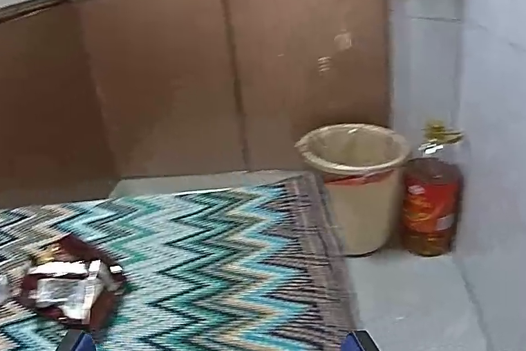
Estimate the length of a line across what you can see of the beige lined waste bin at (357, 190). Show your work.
Real size ≈ 33.0 cm
Opposite edges: (343, 123), (393, 235)
Size in the image = √((393 − 343)² + (235 − 123)²) = 123 px
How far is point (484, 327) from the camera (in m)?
0.815
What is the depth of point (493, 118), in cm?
73.2
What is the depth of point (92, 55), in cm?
119.2
